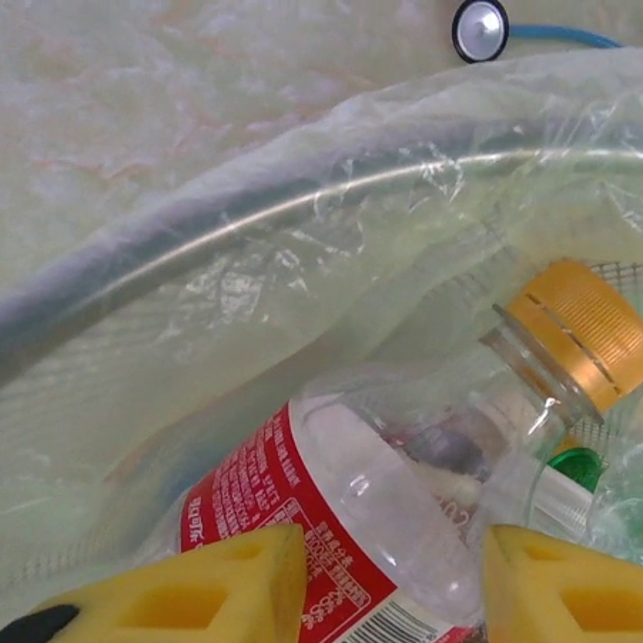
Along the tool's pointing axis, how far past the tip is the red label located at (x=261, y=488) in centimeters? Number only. 0.6
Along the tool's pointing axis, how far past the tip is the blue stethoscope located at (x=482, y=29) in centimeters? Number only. 39.3
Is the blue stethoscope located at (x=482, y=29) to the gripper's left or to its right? right
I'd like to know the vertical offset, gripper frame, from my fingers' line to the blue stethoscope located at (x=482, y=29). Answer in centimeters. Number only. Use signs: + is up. +7.4
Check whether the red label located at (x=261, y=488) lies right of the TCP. no
